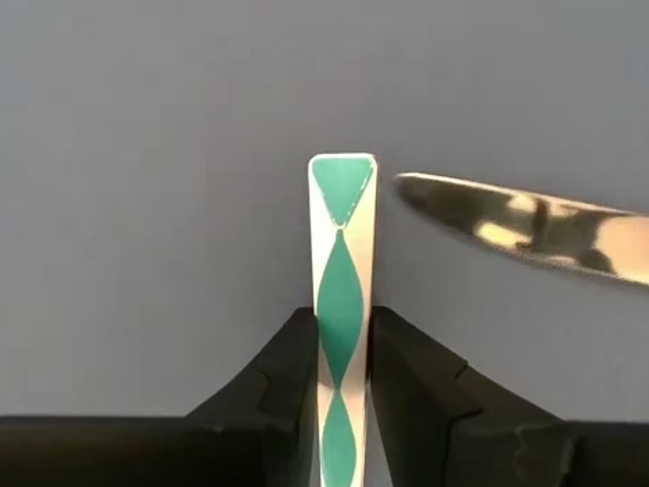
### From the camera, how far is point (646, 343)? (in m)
0.117

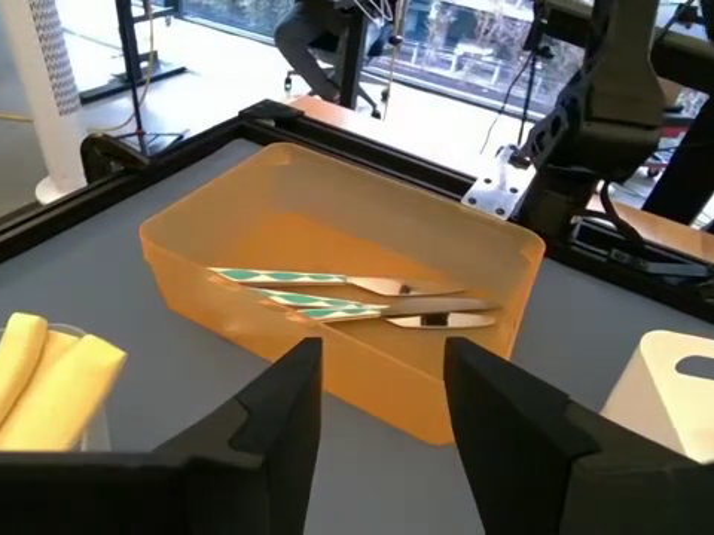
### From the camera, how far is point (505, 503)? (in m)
0.077

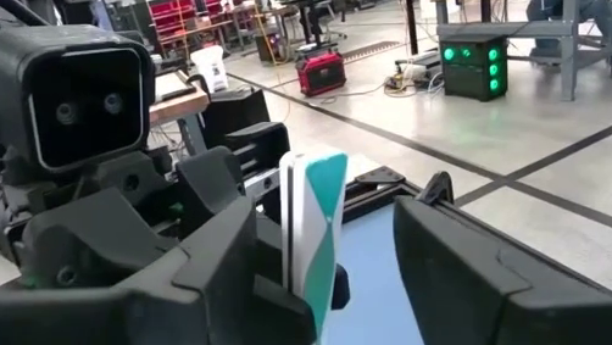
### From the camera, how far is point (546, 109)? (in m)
2.822

